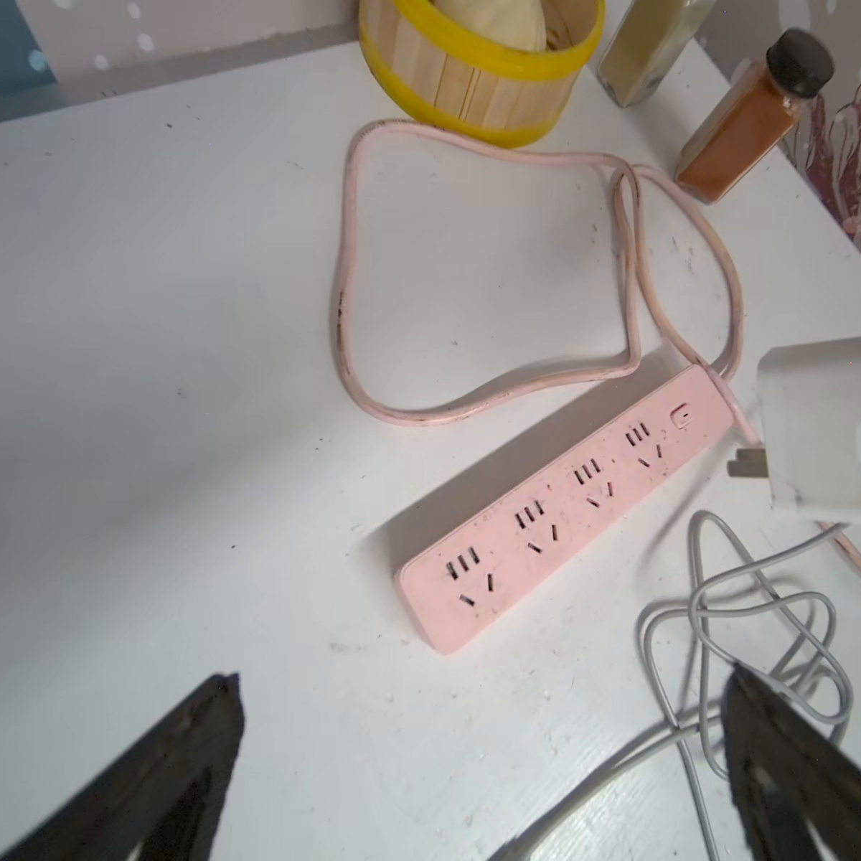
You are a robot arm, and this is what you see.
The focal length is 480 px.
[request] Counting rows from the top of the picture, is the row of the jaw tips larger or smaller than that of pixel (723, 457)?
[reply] larger
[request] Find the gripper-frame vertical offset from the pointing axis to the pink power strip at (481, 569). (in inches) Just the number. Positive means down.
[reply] 3.0
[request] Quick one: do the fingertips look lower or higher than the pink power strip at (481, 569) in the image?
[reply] lower
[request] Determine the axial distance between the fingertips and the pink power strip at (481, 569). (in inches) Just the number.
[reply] 4.5
